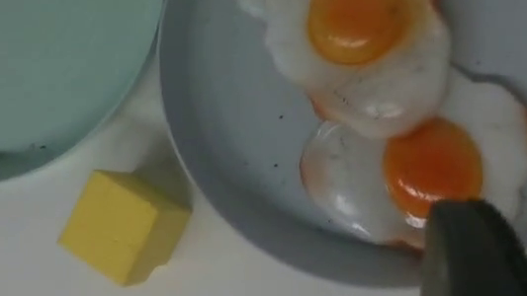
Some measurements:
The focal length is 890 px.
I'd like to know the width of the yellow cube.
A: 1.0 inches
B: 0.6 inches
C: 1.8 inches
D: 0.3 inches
C
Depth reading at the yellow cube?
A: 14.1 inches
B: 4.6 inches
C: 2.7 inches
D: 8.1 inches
A
